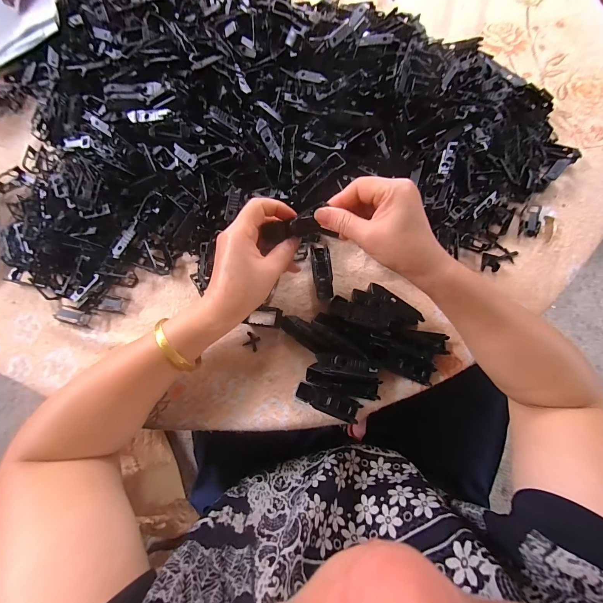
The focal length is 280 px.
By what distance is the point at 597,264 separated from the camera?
3.240 ft

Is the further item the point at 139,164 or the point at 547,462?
the point at 139,164

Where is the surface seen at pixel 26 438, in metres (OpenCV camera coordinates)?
(-0.231, 0.116, 0.232)

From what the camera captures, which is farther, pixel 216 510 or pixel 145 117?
pixel 145 117

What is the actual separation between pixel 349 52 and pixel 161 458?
3.635 feet

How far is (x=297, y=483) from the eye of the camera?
299 millimetres

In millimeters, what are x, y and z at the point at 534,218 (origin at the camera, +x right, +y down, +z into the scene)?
(275, -98, 325)

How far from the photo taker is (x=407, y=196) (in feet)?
0.725

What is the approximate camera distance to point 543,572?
0.646 feet

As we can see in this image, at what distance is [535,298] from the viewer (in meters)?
0.311

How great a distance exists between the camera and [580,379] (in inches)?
9.85

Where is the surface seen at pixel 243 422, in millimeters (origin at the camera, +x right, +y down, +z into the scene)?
(-60, 126, 285)

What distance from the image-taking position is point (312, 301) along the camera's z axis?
319 millimetres

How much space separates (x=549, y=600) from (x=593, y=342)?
118.0 centimetres

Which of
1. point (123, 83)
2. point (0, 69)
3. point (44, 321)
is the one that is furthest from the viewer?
point (0, 69)

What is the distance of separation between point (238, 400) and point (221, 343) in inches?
2.50

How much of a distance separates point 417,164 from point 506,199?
0.118 meters

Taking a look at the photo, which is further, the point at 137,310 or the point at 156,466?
the point at 156,466

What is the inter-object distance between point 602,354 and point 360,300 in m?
1.208

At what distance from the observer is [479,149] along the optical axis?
0.320 metres

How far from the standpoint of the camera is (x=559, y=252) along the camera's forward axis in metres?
0.322

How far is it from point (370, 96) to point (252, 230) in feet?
0.779

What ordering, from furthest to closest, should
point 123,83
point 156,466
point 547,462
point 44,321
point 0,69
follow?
point 156,466 > point 0,69 > point 123,83 > point 44,321 > point 547,462
